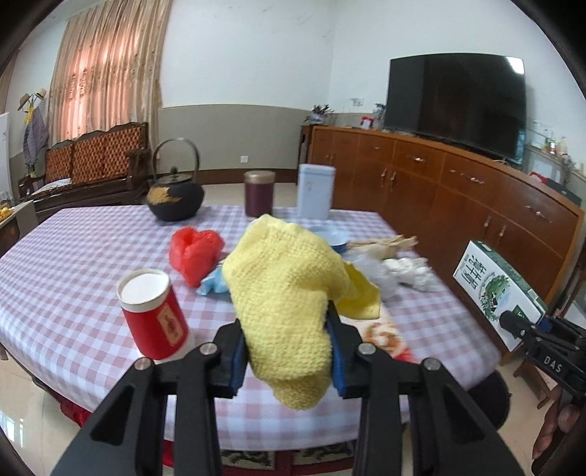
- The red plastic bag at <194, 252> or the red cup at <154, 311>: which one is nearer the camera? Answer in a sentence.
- The red cup is the nearer one.
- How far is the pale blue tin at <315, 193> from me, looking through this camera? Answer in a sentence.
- I'd estimate 514 mm.
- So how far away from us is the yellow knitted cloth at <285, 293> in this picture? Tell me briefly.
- Close to 96 mm.
